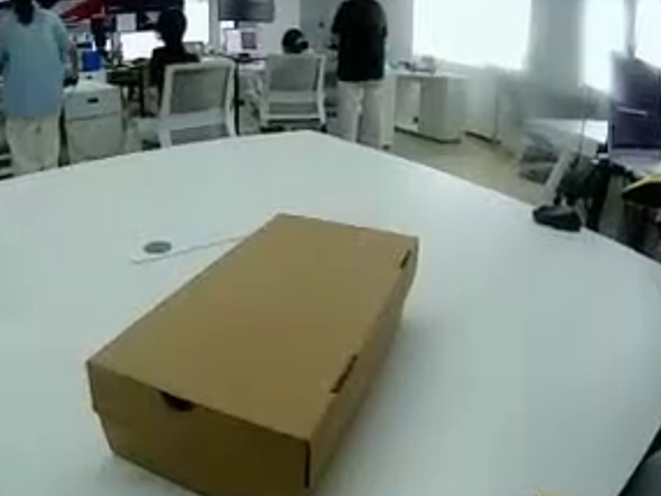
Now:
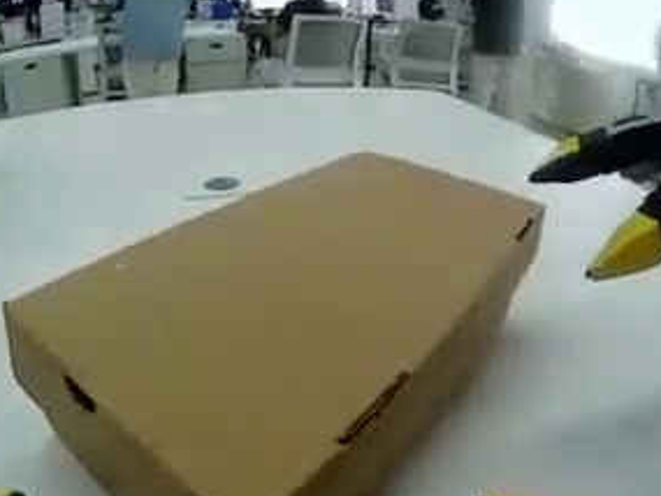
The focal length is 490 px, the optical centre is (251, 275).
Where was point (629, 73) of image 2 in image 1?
[488, 75]
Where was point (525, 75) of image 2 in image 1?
[389, 94]
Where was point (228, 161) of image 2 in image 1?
[155, 225]
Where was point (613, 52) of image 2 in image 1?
[470, 58]
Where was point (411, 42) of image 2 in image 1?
[278, 77]
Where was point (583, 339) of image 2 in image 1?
[460, 326]
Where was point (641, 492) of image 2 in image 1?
[521, 417]
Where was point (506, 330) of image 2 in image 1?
[402, 329]
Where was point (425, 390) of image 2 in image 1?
[361, 369]
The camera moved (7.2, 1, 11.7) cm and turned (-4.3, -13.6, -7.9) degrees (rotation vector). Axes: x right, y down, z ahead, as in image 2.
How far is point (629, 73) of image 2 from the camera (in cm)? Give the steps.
Match in image 1: (488, 75)
Lens distortion: too large to triangulate
Depth by eye ≈ 318.5 cm
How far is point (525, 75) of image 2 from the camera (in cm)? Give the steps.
Match in image 1: (389, 94)
Lens distortion: too large to triangulate
Depth by eye ≈ 316.9 cm
